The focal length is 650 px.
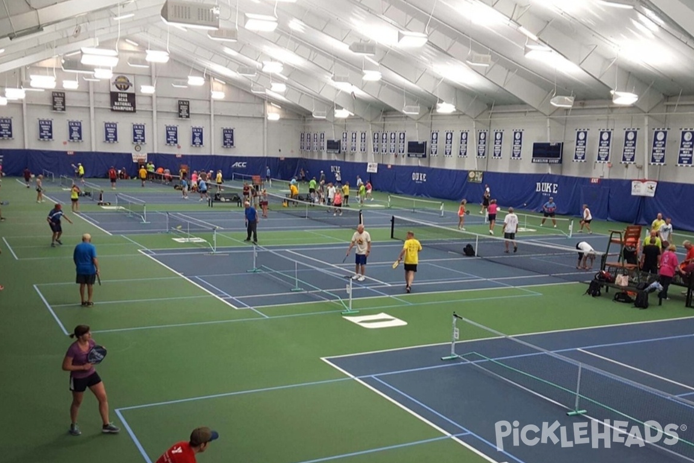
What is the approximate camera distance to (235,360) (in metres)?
12.9

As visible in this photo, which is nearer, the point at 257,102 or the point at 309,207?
the point at 309,207

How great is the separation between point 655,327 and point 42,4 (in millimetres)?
18862

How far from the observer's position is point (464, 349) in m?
13.9

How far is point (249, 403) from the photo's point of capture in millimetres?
10753

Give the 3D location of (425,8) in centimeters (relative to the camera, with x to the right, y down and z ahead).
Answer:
(358, -1021, 2983)

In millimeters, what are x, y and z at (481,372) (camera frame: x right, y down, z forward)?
(2583, 2705, 12523)

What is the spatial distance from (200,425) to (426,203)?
42106mm

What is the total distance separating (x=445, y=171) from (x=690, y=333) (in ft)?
127

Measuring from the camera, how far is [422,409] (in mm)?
10605

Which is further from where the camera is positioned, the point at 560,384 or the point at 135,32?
the point at 135,32

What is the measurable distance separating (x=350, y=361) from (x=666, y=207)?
100 feet

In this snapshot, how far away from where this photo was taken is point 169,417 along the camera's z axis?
33.0 feet

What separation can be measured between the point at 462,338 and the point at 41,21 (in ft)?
53.0

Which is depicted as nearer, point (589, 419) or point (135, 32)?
point (589, 419)

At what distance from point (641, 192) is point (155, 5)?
96.5 ft

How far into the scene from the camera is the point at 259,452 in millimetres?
8987

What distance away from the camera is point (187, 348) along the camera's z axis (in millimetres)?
13570

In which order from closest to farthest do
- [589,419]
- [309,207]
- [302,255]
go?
[589,419]
[302,255]
[309,207]

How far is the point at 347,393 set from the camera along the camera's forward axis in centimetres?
1127

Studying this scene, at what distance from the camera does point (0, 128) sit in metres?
60.5

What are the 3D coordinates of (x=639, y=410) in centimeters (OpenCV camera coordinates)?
(487, 298, 1085)

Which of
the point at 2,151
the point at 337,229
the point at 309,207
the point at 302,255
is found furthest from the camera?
the point at 2,151
